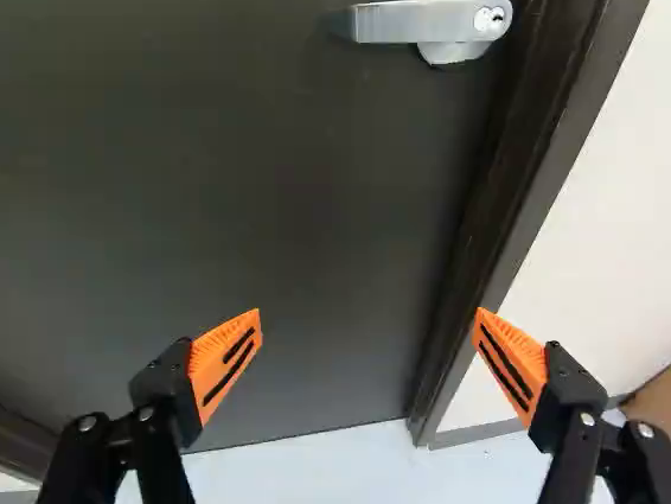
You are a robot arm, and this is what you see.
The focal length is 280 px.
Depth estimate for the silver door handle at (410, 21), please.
19.6 cm
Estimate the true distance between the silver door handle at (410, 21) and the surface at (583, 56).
13.9 cm
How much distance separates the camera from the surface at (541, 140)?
25.0 cm
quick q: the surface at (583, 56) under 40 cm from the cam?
yes
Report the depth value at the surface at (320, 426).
85.4 cm
